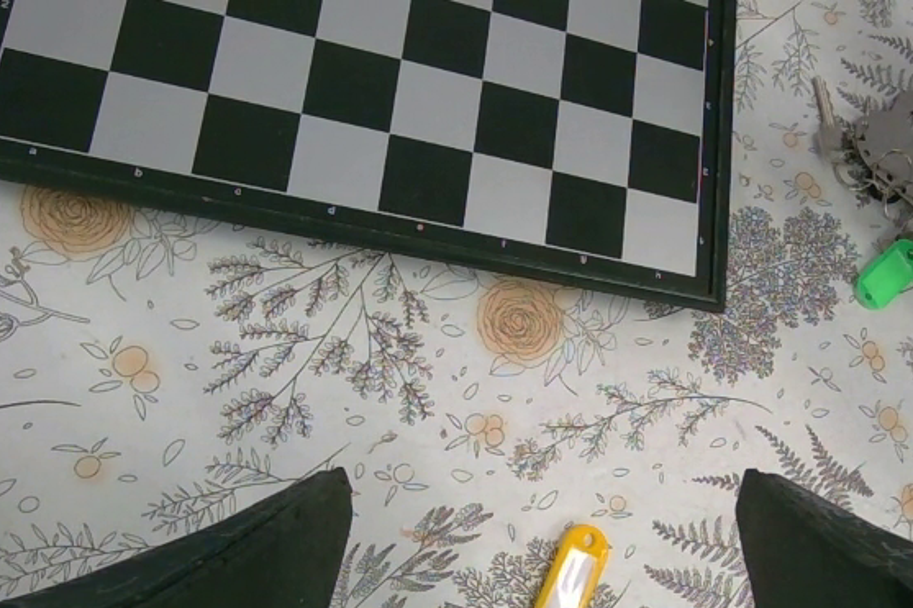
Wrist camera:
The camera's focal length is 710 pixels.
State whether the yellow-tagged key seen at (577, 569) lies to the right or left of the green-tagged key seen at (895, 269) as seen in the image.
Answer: Left
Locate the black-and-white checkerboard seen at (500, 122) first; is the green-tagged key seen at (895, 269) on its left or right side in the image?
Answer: Right
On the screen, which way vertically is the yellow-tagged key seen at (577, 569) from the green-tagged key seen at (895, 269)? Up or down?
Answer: Down
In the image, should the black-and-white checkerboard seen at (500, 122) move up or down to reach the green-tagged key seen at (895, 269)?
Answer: Down
